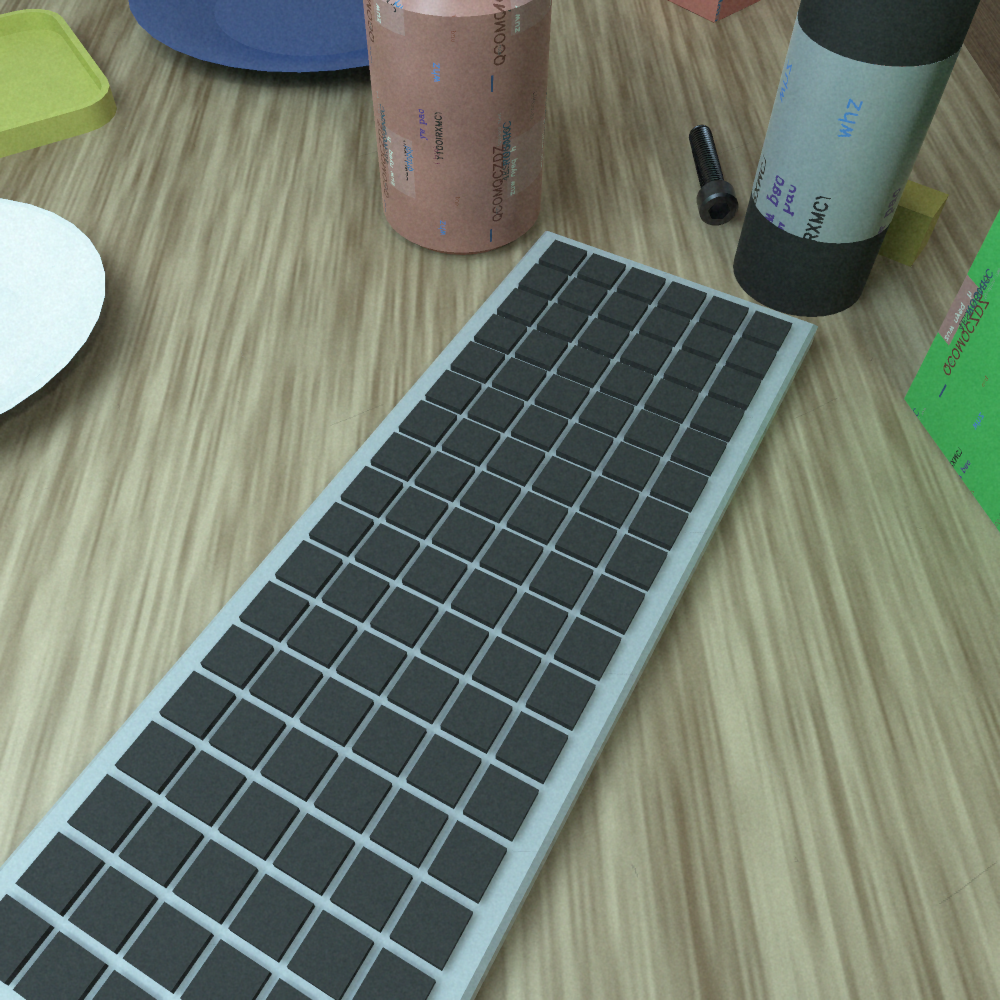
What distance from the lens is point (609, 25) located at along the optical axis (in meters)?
0.584

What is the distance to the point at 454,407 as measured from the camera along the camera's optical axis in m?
0.365

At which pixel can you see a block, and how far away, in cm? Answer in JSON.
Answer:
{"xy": [912, 223], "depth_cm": 43.2}

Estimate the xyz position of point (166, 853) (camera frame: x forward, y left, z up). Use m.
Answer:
(0.261, 0.092, -0.097)

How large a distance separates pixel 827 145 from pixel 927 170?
169 mm

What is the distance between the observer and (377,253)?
0.447 metres

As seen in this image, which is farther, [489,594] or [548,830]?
[489,594]

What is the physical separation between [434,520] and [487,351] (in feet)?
0.284

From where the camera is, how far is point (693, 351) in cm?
38.7

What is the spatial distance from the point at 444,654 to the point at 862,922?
14.3cm

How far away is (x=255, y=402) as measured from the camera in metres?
0.388

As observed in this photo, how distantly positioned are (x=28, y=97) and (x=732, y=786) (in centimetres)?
50.5

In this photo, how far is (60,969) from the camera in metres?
0.243

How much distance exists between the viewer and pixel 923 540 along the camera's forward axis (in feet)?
1.149

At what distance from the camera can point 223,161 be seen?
491mm

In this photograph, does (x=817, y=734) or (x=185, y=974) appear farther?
(x=817, y=734)

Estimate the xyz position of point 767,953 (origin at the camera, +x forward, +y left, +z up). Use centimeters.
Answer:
(26.3, -7.4, -12.6)

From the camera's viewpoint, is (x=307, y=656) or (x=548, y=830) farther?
(x=307, y=656)
